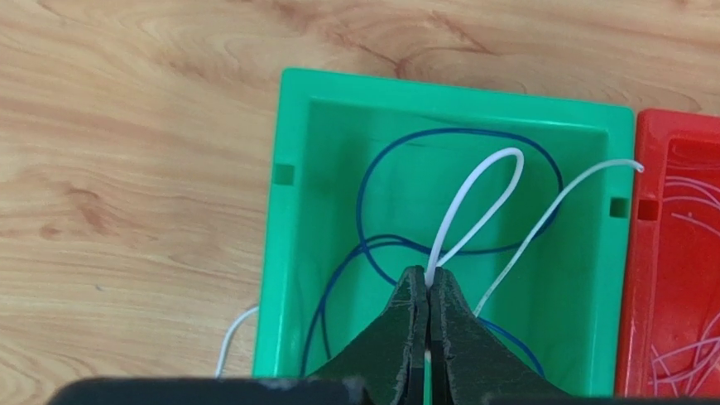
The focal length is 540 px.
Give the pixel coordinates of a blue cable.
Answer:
[360, 199]

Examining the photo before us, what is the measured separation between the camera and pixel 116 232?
0.864ft

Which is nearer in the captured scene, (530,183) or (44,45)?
(530,183)

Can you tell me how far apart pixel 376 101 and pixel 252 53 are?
108 millimetres

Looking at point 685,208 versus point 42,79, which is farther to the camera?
point 42,79

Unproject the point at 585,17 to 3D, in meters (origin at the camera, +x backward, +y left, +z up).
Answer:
(-0.252, -0.110, 0.091)

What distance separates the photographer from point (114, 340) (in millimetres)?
261

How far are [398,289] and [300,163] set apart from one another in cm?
6.8

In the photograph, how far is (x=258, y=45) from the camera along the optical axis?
26.3cm

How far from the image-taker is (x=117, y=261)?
263mm

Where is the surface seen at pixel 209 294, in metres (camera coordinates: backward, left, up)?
(-0.259, 0.069, -0.043)

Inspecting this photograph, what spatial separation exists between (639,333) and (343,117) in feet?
0.405

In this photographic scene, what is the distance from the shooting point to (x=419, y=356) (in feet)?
0.287

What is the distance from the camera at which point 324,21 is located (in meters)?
0.261

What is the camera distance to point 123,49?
0.267 m

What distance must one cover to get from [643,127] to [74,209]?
0.246m

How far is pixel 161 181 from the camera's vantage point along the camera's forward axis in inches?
10.35

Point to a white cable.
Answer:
[480,202]
